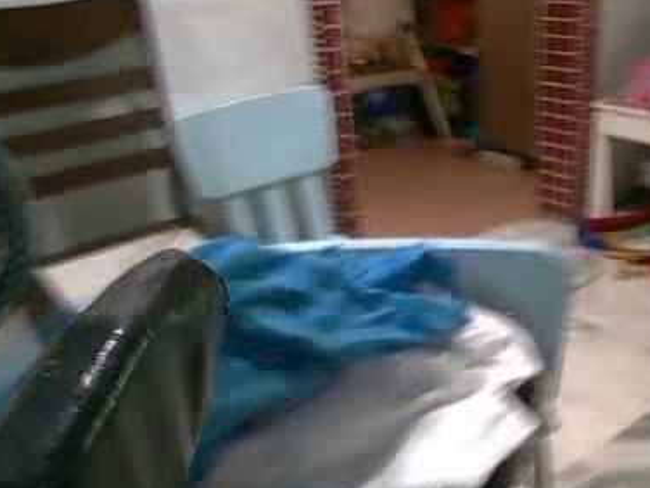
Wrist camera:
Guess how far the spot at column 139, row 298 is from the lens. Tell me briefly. Depth: 84 millimeters.
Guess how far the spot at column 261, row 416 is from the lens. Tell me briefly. Depth: 446 millimeters.
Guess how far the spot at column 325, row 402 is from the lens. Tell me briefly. Depth: 454 millimeters.
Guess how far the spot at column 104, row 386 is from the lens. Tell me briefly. Depth: 69 millimeters.
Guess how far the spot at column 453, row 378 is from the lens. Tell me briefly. Depth: 480 millimeters.
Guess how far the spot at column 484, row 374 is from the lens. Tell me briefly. Depth: 489 millimeters.
